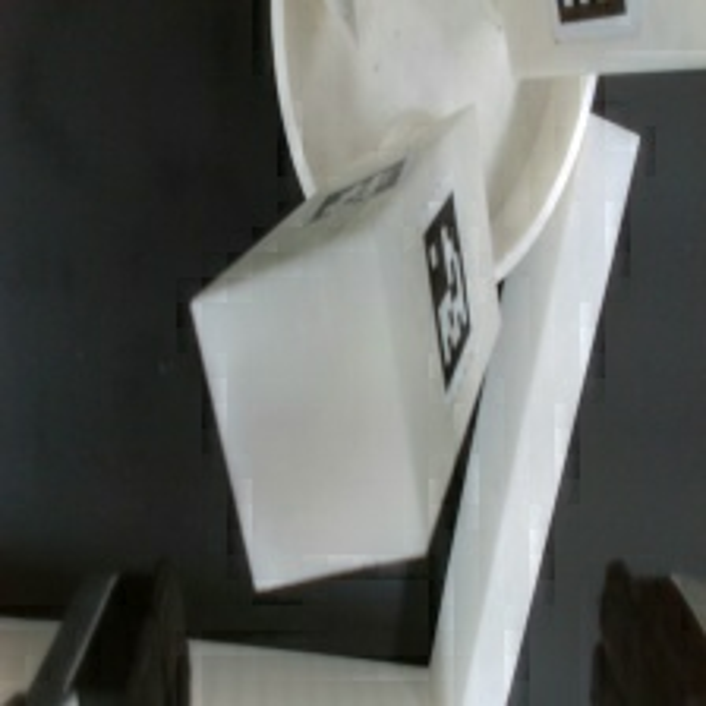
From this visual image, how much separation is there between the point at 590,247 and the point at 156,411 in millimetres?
159

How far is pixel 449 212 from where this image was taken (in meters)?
0.111

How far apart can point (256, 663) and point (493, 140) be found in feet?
0.497

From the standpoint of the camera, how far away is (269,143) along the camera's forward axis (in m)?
0.173

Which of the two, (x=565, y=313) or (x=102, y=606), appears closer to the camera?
(x=102, y=606)

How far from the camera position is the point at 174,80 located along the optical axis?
16.4 cm

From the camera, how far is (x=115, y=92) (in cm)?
16.1

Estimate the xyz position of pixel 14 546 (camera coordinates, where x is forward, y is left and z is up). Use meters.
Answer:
(0.187, 0.129, -0.042)

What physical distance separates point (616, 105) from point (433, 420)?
143 mm

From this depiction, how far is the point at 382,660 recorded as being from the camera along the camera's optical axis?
0.756 feet

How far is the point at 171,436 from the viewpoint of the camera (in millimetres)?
189

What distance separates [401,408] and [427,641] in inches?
6.50

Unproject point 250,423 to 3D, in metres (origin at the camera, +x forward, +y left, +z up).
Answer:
(0.092, 0.020, -0.008)

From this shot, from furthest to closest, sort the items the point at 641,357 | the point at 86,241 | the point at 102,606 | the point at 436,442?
the point at 641,357
the point at 86,241
the point at 436,442
the point at 102,606

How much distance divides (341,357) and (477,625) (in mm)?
138

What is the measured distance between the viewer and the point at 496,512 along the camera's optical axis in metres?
0.192

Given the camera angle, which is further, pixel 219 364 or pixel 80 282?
pixel 80 282

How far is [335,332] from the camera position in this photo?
0.280ft

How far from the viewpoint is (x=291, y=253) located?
0.089 meters

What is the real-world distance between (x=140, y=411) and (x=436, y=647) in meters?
0.141

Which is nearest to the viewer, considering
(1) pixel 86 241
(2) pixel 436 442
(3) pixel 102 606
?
(3) pixel 102 606

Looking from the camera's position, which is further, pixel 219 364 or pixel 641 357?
pixel 641 357

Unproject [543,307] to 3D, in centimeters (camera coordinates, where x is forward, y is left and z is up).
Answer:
(17.5, -6.5, 0.8)
